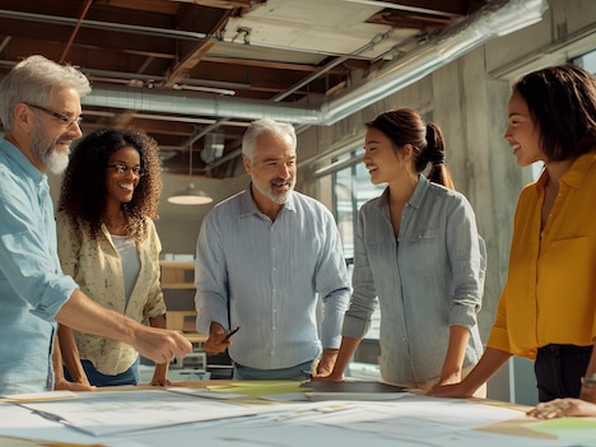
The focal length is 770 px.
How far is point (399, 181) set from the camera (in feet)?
7.41

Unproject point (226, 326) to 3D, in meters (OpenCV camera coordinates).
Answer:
(-0.23, 0.33, 2.42)

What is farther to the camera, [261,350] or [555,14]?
[555,14]

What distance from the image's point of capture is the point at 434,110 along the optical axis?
6.57m

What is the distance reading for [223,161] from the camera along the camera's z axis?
10.4m

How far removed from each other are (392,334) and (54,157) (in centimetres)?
103

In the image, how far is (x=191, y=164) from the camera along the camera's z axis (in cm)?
1087

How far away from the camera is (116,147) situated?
2.60 meters

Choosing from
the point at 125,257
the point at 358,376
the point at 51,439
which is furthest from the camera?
the point at 358,376

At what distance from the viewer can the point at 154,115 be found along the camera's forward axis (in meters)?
8.73

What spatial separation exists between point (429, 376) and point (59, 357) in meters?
1.00

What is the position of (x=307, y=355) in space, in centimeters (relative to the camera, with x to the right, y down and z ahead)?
(3, 42, 244)

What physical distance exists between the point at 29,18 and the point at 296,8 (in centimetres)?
195

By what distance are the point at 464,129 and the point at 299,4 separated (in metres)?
1.68

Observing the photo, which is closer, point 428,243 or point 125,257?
point 428,243

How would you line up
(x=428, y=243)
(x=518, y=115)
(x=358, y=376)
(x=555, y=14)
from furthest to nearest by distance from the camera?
(x=358, y=376) > (x=555, y=14) > (x=428, y=243) > (x=518, y=115)

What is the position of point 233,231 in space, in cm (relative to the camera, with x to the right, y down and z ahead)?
(-21, 3, 252)

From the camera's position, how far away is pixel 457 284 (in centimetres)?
203

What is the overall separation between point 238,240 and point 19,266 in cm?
101

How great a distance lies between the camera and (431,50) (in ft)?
18.0

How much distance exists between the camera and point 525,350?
5.38 feet

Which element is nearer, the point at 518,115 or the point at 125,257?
the point at 518,115

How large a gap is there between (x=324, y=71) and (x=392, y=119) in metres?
5.06
